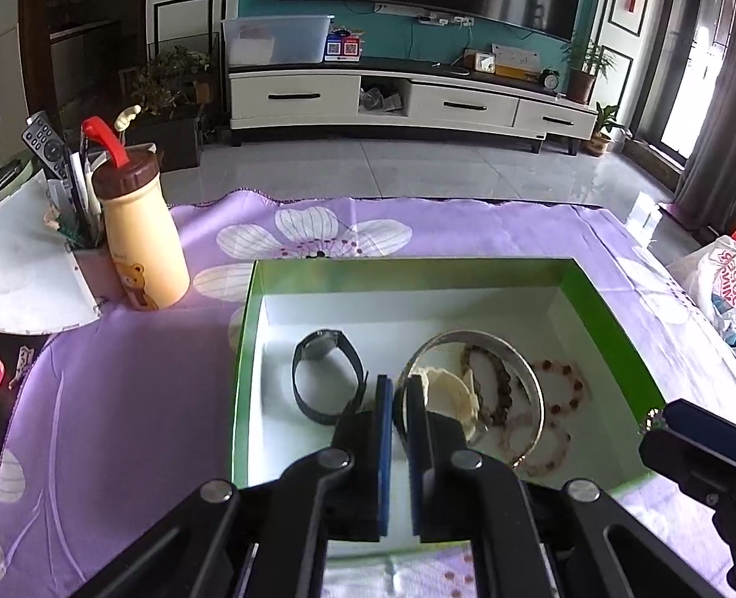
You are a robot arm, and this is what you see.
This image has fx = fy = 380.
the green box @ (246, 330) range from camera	23.0 cm
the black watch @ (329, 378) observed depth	28.9 cm
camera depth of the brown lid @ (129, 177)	24.3 cm
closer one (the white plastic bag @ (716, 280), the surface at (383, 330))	the surface at (383, 330)
